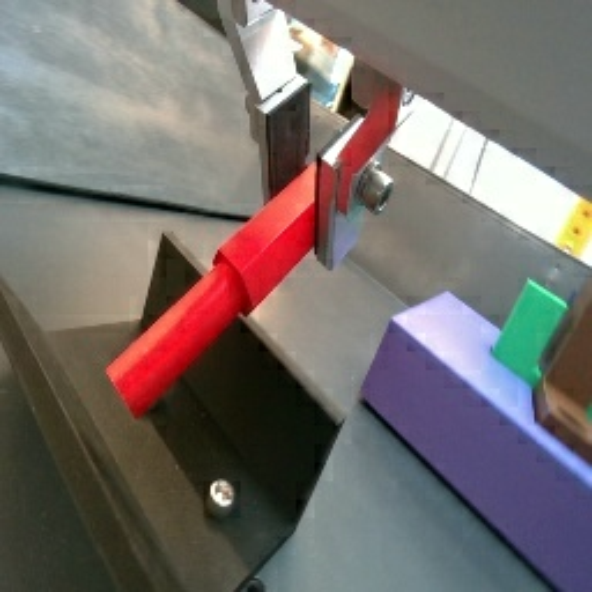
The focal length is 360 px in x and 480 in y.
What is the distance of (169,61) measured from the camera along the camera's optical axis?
0.409m

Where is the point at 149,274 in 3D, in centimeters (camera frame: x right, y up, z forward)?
(-10.1, 1.2, 25.9)

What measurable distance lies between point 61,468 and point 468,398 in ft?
0.707

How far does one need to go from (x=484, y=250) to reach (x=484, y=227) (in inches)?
0.94

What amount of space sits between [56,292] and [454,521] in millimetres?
249

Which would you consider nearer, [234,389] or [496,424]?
[234,389]

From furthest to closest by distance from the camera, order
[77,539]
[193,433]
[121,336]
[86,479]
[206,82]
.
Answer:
[206,82] → [121,336] → [193,433] → [77,539] → [86,479]

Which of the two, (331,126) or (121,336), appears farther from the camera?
(331,126)

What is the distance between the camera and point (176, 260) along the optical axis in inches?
7.22

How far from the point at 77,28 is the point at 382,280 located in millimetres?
441

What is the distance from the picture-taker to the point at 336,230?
0.130 metres

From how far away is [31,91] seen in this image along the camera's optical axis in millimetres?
276

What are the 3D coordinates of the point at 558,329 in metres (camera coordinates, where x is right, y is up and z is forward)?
(0.223, -0.021, 0.296)

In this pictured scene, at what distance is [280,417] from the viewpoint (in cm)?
15.0

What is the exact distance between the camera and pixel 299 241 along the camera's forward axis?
0.439ft

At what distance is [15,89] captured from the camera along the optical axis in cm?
26.8

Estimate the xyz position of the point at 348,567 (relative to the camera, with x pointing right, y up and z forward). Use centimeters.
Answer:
(2.5, -8.8, 15.4)

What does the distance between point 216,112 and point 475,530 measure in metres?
0.426

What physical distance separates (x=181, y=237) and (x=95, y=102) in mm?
116

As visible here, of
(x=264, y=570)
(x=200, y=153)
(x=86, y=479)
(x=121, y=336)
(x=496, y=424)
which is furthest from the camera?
(x=200, y=153)

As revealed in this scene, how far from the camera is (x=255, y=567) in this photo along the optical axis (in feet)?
0.419

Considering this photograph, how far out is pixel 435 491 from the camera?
225 millimetres

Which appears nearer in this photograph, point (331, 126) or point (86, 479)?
point (86, 479)
